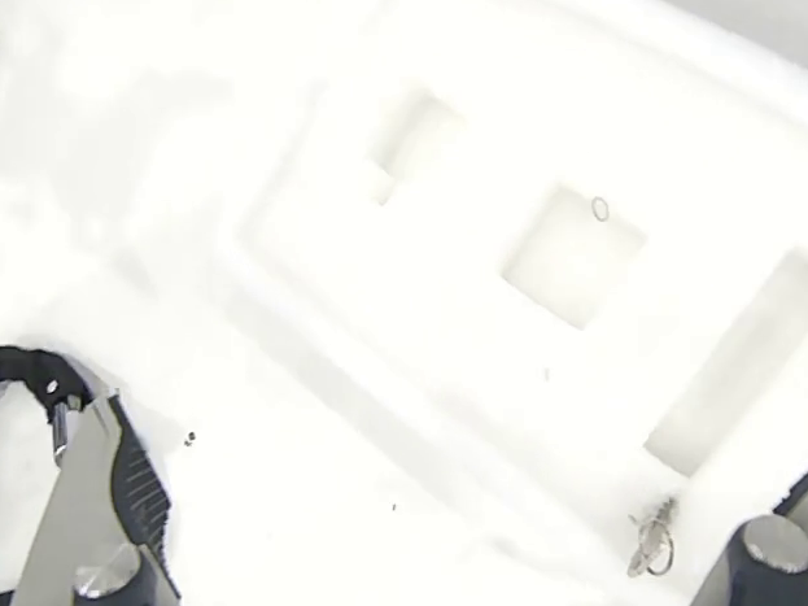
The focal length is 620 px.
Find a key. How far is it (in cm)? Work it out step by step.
Position in the image: (655, 539)
Edge pixels: (648, 573), (672, 495)
Size in pixels = sqrt((672 - 648)^2 + (573 - 495)^2) = 82 px
Physical size: about 3.3 cm
Depth = focal length * physical size / size in pixels = 620 * 3.3 / 82 = 25.0 cm
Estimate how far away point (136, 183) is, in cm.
38.0
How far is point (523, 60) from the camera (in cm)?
27.3
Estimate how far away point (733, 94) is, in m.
0.242
